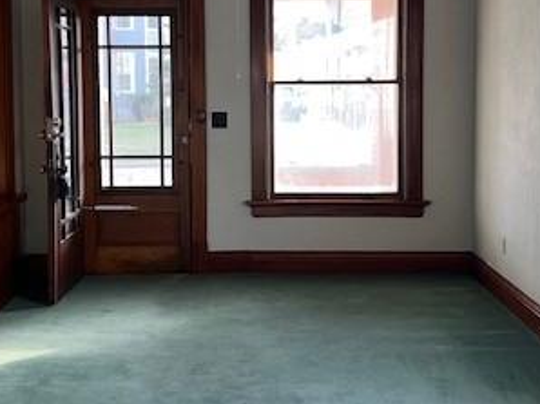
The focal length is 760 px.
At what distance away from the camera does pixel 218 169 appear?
562cm

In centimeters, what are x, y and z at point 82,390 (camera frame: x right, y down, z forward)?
(-87, 86, 360)

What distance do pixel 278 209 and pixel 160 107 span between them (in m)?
1.15

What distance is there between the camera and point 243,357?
401 centimetres

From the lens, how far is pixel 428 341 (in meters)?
4.23

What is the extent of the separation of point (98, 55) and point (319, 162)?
1828mm

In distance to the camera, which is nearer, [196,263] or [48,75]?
[48,75]

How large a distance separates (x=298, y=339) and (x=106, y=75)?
2.52 m

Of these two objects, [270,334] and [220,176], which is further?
[220,176]

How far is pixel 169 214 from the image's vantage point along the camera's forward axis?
225 inches

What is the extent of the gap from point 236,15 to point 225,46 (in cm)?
24

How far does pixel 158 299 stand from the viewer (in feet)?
16.6

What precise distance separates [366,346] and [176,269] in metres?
2.02

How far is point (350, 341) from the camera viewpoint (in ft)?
13.9

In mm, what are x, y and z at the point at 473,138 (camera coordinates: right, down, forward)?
(1477, -470, 5580)

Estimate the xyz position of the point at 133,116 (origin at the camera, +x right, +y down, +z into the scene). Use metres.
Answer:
(-1.03, -0.64, 5.60)

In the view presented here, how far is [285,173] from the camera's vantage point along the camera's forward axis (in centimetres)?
569

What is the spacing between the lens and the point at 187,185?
5659 millimetres

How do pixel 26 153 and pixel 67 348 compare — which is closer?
pixel 67 348

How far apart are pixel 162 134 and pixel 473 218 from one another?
7.77 feet

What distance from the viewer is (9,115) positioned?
16.3 ft
